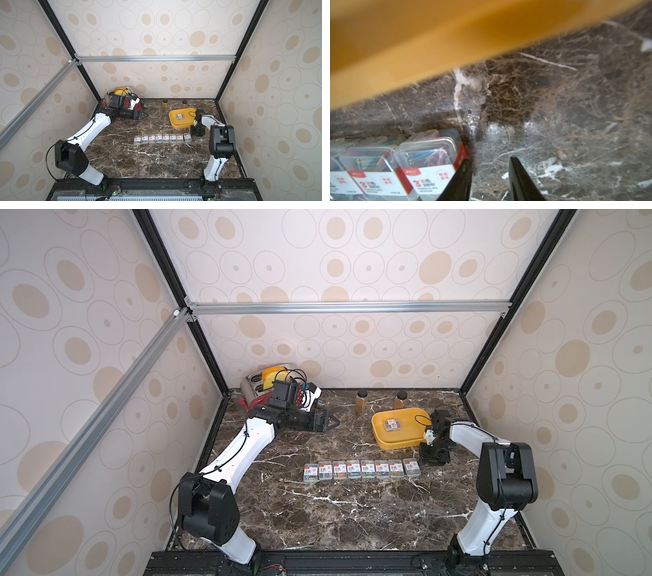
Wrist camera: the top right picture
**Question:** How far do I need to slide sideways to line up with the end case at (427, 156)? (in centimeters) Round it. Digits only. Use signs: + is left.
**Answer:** 5

